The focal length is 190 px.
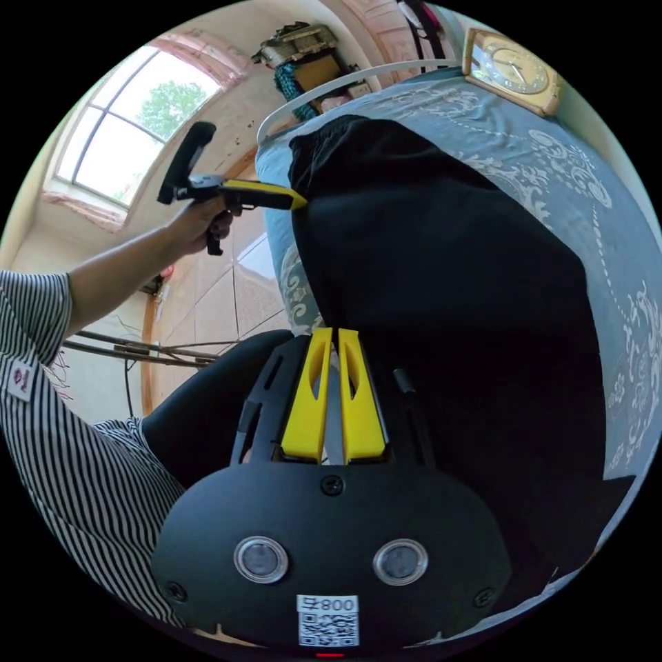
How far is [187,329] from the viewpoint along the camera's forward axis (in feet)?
5.876

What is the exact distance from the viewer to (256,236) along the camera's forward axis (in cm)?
148.3

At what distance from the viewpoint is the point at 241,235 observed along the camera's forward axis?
1599 mm

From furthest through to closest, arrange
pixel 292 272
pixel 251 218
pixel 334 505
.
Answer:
pixel 251 218 → pixel 292 272 → pixel 334 505

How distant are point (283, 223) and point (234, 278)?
1.411m

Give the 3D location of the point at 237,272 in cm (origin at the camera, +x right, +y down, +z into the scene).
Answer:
(-84.1, -55.6, 149.4)

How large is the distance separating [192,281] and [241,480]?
269.6 centimetres

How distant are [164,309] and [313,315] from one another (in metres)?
3.521

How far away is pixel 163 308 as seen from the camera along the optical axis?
2.457 m

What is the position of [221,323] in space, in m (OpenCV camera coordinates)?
(-0.958, -0.116, 1.472)

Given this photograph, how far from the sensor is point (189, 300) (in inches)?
74.50

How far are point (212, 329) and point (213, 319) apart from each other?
0.290ft

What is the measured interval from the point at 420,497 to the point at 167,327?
3.290 meters

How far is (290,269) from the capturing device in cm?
31.6

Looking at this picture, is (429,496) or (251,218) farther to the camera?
(251,218)

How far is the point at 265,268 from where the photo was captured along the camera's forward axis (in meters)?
1.329

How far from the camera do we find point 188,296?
192.9 centimetres

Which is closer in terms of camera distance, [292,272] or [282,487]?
[282,487]

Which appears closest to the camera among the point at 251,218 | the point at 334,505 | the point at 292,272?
the point at 334,505

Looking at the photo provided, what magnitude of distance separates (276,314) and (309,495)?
48.33 inches

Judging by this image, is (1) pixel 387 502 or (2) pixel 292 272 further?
(2) pixel 292 272

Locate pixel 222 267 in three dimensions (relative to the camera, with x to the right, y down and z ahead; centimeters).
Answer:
(-110.5, -68.7, 164.2)

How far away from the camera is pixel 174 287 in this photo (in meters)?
2.345
